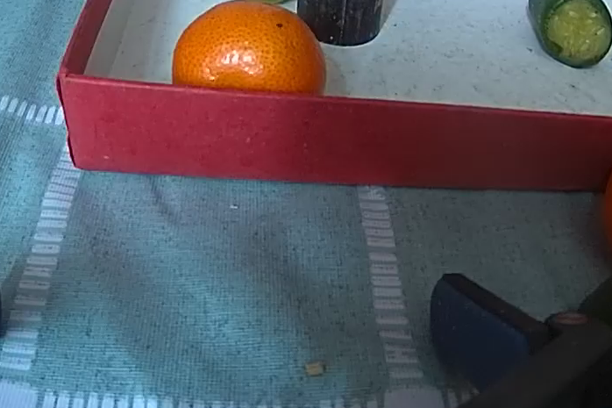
If the red box near 410,145 were pushed sideways toward the image's middle, would it go left or right? Left
Say the red box near 410,145 is blown leftward. Does it drift toward the edge or the middle of the image? The middle
